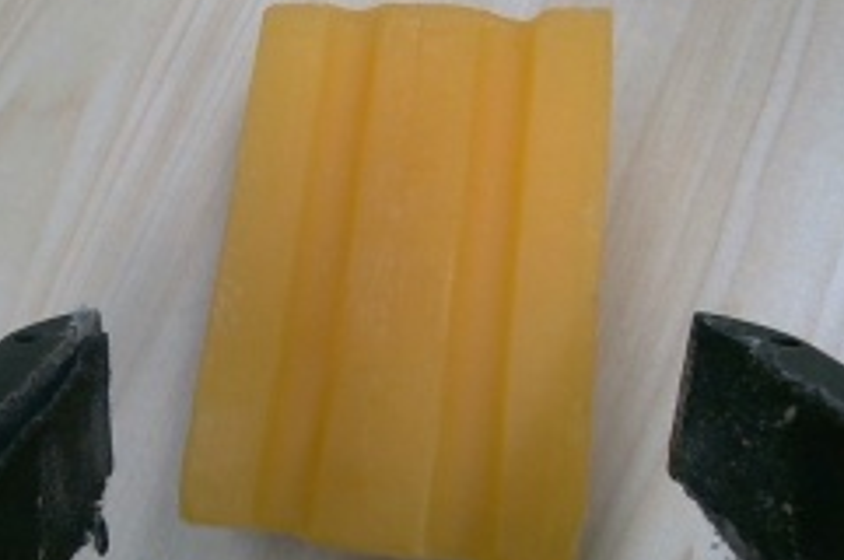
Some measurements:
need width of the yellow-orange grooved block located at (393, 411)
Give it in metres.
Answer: Looks like 0.068 m.
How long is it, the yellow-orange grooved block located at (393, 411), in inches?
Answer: 4.0 in end to end.
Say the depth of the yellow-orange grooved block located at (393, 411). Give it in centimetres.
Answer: Depth: 13.1 cm.
